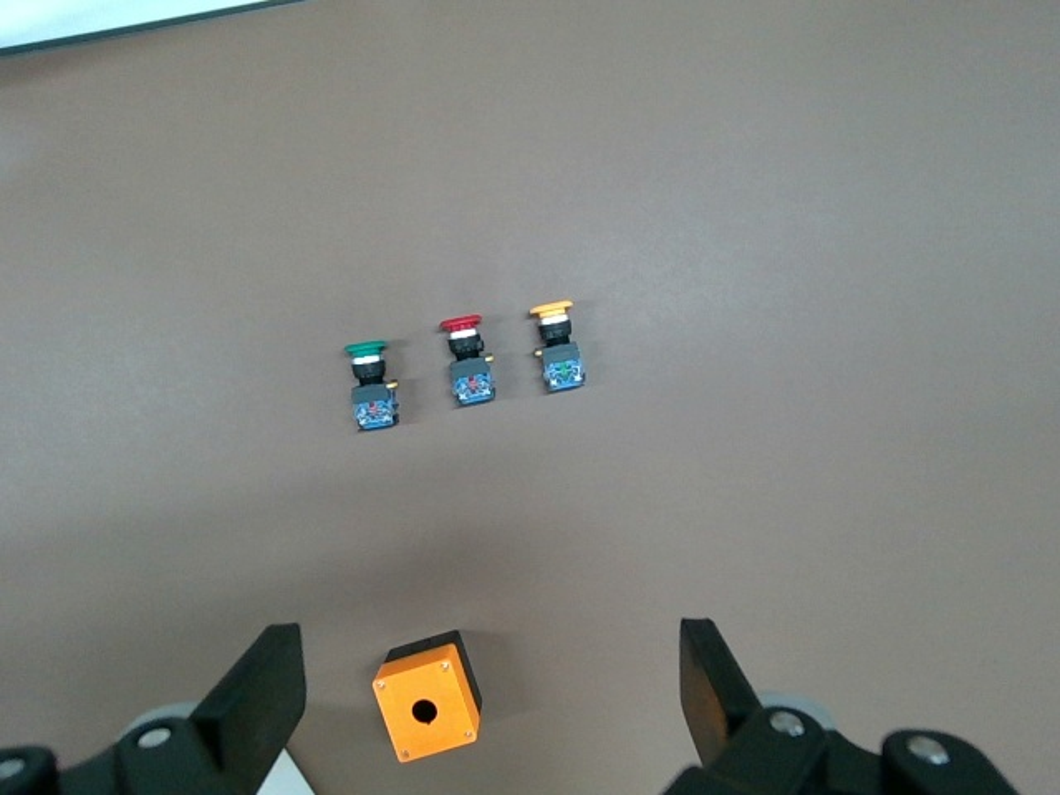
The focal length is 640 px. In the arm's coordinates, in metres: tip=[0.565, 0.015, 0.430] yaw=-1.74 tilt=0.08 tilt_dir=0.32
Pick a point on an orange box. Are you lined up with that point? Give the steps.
Orange box: at (428, 696)
Where the gripper would land: (536, 444)
Gap right in the picture ~ -0.095 m
Gap up in the picture ~ -0.213 m
Picture right, in the arm's axes = (cos(yaw), sin(yaw)) = (cos(-1.74), sin(-1.74)) = (-0.168, -0.986)
Picture up, in the arm's axes = (-sin(yaw), cos(yaw)) = (0.986, -0.168)
Move = gap right * picture right + gap up * picture up = -0.095 * (-0.168, -0.986) + (-0.213) * (0.986, -0.168) = (-0.194, 0.129) m
New position = tip + move = (0.565, 0.015) + (-0.194, 0.129) = (0.371, 0.144) m
Length of the move = sqrt((-0.194)**2 + 0.129**2) = 0.233 m
Lined up (within 0.02 m)? 0.233 >= 0.02, so no
